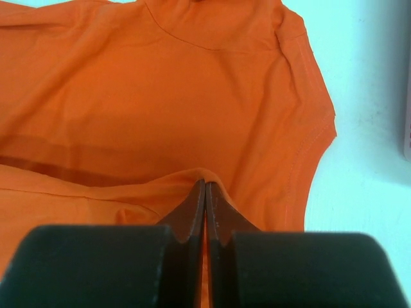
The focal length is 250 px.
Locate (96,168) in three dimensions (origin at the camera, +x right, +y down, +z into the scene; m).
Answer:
(-0.113, 0.011, 0.257)

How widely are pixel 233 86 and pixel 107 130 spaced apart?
0.470 ft

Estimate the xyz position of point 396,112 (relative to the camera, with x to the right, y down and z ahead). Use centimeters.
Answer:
(22.3, -5.3, 29.0)

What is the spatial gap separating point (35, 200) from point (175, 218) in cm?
20.6

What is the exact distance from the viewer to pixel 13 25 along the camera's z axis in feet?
0.86

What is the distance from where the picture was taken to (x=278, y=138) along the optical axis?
0.887 feet

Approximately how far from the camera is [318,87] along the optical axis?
27.8cm

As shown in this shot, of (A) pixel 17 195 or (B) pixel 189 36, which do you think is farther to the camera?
(B) pixel 189 36

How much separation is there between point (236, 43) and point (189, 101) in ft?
0.28

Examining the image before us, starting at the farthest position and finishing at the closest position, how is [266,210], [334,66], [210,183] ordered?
[334,66] → [266,210] → [210,183]

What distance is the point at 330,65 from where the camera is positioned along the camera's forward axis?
0.29 metres

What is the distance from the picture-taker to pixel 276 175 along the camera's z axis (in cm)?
26.6

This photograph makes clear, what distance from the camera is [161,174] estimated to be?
260mm

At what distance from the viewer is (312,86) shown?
27.7cm

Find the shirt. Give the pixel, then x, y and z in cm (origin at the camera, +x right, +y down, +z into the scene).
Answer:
[161, 95], at (-4.9, -6.7, 27.1)

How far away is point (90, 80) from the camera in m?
0.27

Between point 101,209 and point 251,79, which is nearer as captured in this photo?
point 101,209

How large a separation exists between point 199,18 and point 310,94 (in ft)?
0.49
